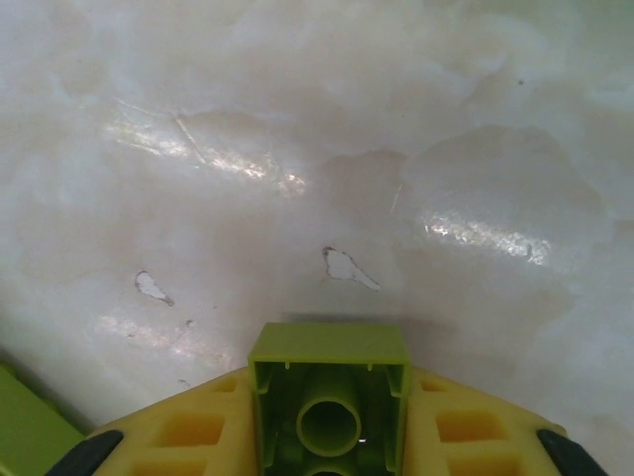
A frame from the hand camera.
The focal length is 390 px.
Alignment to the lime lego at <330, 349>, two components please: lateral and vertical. Right 0.2 cm; up 1.8 cm
